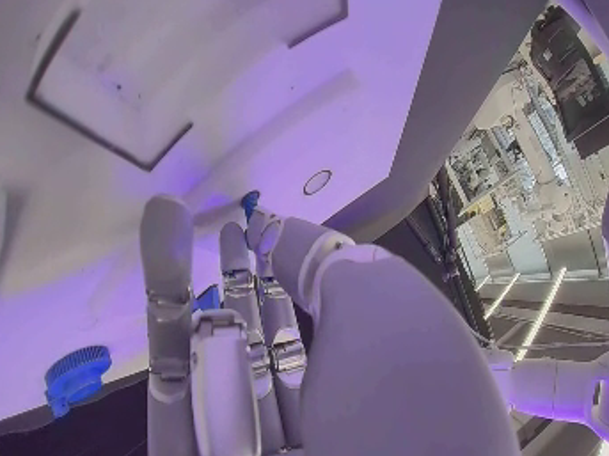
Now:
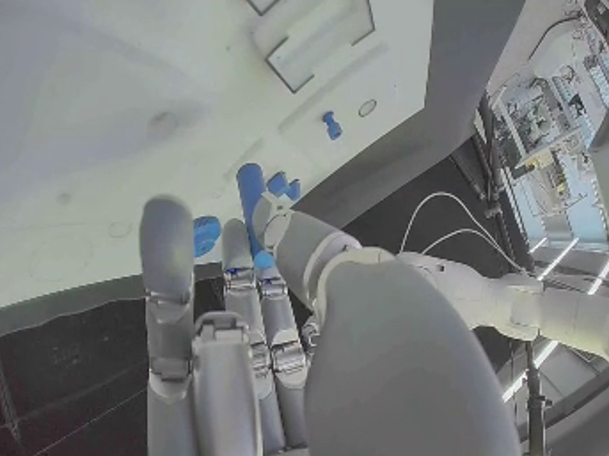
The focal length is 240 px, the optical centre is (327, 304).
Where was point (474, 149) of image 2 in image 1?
[429, 212]
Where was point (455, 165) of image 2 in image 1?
[410, 229]
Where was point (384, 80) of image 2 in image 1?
[345, 141]
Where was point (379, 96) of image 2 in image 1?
[335, 165]
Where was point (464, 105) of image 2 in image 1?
[429, 168]
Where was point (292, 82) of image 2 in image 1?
[142, 156]
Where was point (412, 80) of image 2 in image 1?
[383, 141]
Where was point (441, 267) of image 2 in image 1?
hidden
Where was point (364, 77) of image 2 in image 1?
[315, 134]
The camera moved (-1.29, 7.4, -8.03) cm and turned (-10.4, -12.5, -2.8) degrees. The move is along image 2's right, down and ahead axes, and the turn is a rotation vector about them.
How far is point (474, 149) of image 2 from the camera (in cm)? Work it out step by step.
Same point in image 1: (429, 212)
Lens distortion: too large to triangulate
Depth by eye ≈ 64.4 cm
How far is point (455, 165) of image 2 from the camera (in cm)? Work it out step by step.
Same point in image 1: (410, 229)
Lens distortion: too large to triangulate
Depth by eye ≈ 64.8 cm
